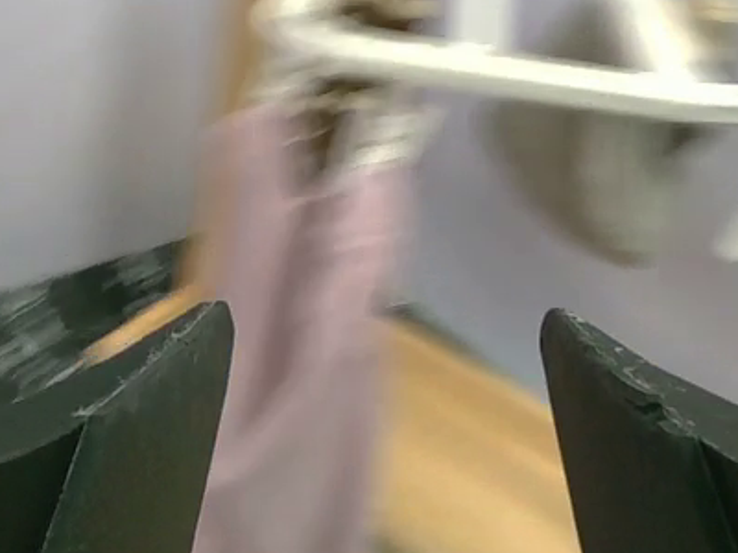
How far does point <561, 423> lie from the point of view of this shot? Round it. Reply in plain English. -> Roughly 14 centimeters from the viewpoint.
Quick sanity check: point <615, 419> more than 5 centimeters out from the camera? Yes or no? -> Yes
Can you tell how far point <521, 404> is from the camera? Round it. Reply in plain English. -> It's about 73 centimeters away.
How far does point <626, 470> lie from the point of view of this shot? Round it. Reply in plain English. -> Estimated at 10 centimeters.
